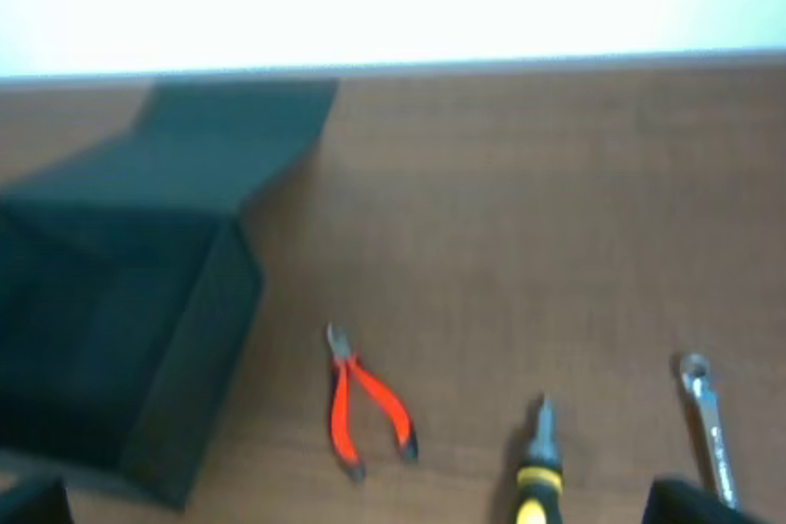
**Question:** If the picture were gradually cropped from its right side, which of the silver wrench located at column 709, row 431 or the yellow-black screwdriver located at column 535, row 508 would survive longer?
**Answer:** the yellow-black screwdriver

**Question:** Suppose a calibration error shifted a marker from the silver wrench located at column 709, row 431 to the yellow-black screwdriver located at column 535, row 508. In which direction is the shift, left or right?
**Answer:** left

